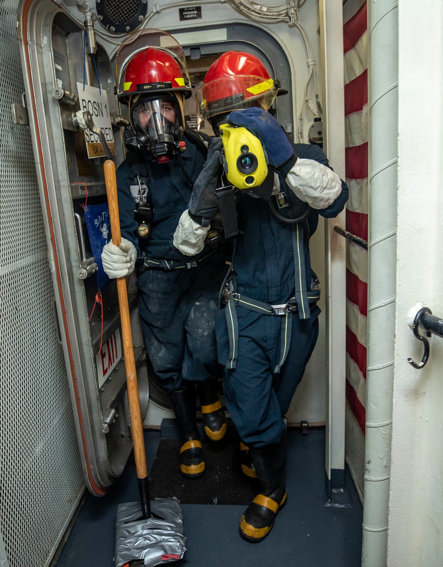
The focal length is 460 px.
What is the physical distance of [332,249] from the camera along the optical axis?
214 centimetres

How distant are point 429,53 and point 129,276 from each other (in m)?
2.03

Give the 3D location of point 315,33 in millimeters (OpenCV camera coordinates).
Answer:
(489, -1301, 2402)

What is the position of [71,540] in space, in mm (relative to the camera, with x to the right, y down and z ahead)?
(-719, 1237, 2223)

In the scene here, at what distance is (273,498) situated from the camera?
2275mm

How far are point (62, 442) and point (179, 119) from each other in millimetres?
1618

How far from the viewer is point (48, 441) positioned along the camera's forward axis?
2.02 m

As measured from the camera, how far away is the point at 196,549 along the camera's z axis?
215cm

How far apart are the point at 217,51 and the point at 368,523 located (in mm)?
2318

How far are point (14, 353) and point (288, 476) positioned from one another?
164cm

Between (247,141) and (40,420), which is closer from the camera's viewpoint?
(247,141)

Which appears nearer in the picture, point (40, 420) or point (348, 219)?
point (40, 420)

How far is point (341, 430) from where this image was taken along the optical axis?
2318mm

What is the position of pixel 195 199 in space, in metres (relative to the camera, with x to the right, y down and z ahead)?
(-0.11, -0.35, 1.91)

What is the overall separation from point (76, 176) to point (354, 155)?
1.29 meters

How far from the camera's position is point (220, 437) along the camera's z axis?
271 cm

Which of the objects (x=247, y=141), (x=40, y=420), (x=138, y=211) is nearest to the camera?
(x=247, y=141)

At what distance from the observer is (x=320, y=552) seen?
6.88ft

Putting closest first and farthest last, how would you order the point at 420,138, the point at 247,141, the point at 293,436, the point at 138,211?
the point at 420,138
the point at 247,141
the point at 138,211
the point at 293,436

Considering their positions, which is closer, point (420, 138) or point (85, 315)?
point (420, 138)

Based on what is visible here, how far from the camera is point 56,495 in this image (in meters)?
2.10

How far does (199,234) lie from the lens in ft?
6.56

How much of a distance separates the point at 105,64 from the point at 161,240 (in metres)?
0.93
